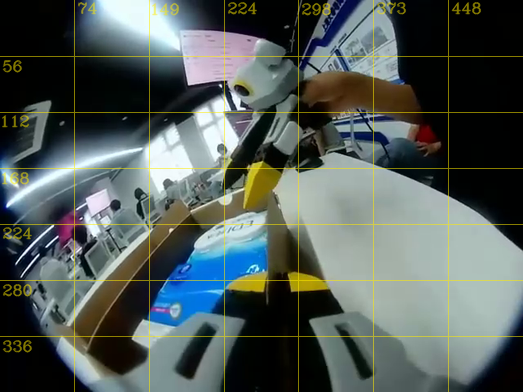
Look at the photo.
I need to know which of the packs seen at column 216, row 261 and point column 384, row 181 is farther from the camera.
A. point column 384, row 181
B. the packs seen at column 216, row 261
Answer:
A.
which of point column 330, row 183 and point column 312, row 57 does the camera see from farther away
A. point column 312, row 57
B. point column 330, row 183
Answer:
A.
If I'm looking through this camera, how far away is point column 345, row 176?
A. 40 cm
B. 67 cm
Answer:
A.
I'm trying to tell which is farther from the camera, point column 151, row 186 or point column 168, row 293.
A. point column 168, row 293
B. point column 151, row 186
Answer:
B.
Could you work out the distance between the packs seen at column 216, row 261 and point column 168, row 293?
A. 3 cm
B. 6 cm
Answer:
B.
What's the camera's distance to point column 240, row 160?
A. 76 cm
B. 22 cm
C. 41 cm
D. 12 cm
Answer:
B.
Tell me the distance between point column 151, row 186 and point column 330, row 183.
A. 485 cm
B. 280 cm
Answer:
A.
